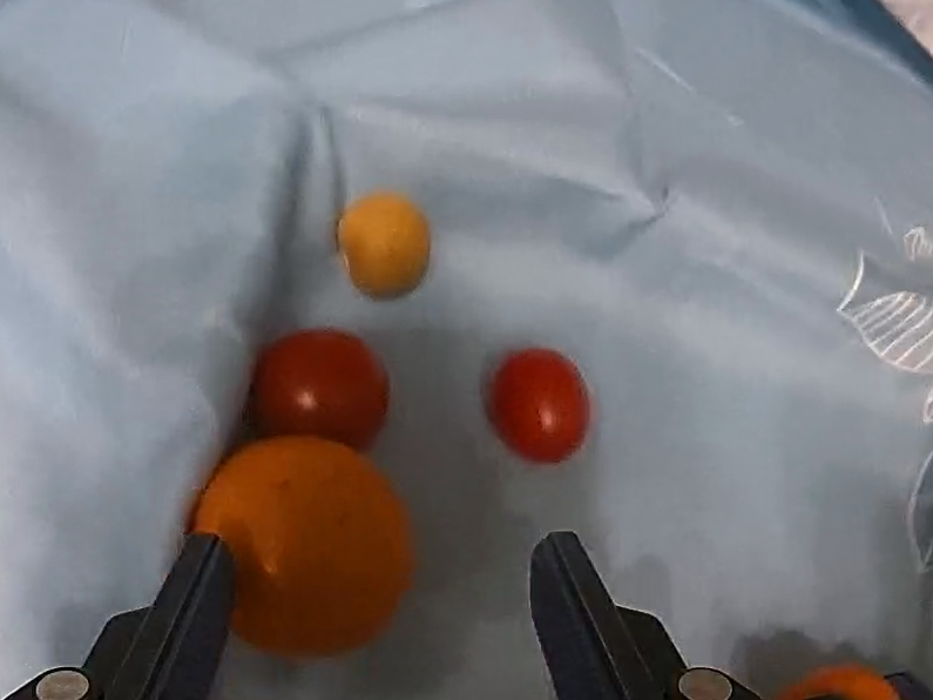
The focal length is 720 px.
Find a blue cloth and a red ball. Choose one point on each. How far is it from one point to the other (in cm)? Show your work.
Blue cloth: at (48, 138), depth ~ 17.0 cm
Red ball: at (538, 391), depth ~ 17.5 cm
Difference across the image ~ 14.3 cm
Depth difference = 17.5 - 17.0 = 0.5 cm
Distance = sqrt(difference across the image**2 + depth difference**2) = sqrt(14.3**2 + 0.5**2) = 14.3 cm
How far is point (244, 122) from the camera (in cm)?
17.6
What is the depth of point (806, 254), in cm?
21.1
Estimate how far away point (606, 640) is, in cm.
8.6
